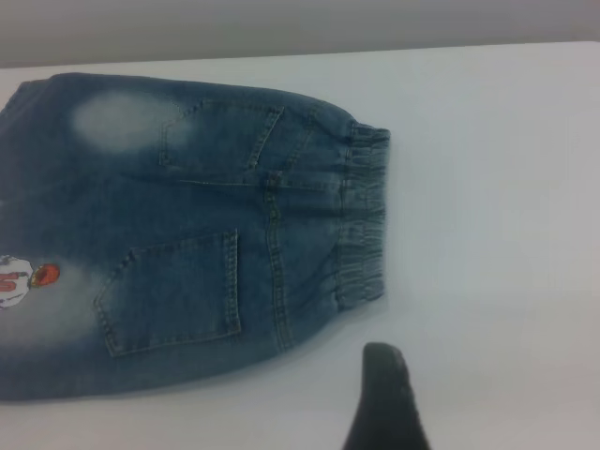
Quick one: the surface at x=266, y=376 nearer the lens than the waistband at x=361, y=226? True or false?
True.
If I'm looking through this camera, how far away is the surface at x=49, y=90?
~29 in.
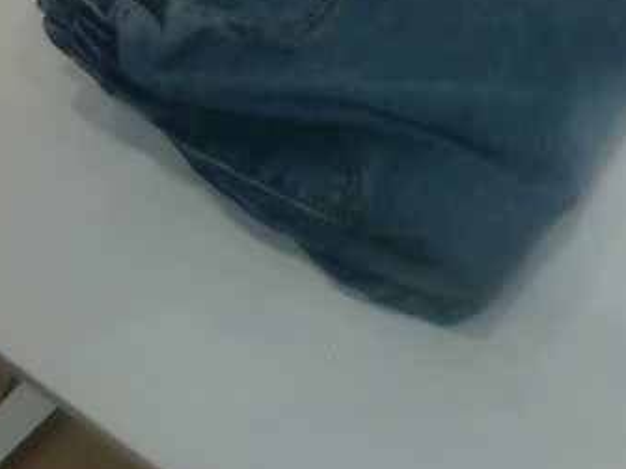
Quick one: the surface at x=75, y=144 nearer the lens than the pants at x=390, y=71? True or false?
False.
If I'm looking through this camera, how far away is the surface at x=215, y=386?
~18 in.
